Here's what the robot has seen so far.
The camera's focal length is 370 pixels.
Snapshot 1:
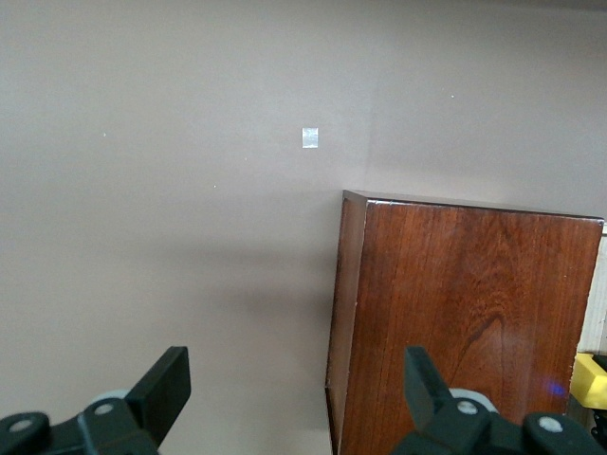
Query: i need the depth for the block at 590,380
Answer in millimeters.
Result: 469 millimeters
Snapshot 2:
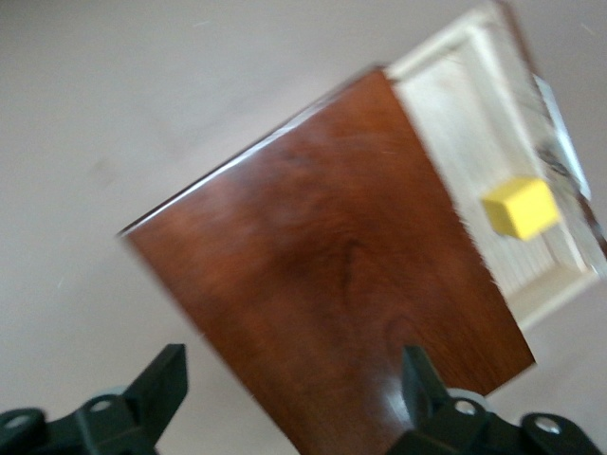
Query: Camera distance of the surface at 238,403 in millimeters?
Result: 584 millimeters
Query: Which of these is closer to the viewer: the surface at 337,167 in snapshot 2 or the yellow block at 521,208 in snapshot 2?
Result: The surface at 337,167 in snapshot 2
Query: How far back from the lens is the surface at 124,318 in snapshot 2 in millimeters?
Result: 528 millimeters
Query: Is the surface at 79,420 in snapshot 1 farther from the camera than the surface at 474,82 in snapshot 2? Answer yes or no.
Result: No
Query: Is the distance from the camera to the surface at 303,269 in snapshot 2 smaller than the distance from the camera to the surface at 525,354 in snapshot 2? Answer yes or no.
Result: Yes
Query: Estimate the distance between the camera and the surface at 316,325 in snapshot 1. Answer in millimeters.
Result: 611 millimeters
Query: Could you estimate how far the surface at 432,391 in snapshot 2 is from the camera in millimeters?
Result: 116 millimeters
